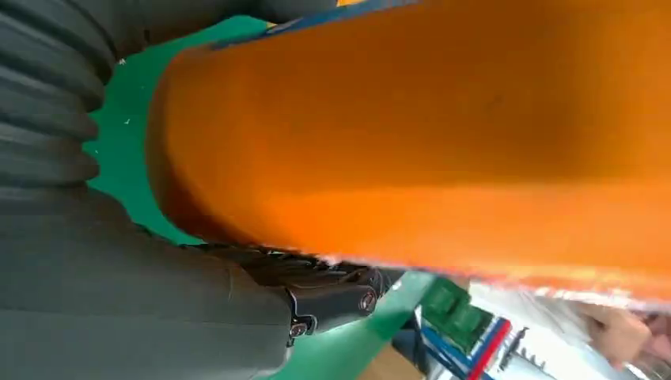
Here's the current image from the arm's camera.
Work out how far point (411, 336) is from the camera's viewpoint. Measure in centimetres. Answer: Approximately 76.3 centimeters.
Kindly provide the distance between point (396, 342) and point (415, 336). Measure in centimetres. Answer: Approximately 5.1 centimeters.
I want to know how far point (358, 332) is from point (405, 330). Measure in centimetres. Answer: Approximately 23.8 centimeters.
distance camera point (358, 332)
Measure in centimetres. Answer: Approximately 57.4 centimeters.
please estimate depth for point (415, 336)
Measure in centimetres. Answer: Approximately 76.3 centimeters.
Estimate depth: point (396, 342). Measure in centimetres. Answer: Approximately 74.6 centimeters.
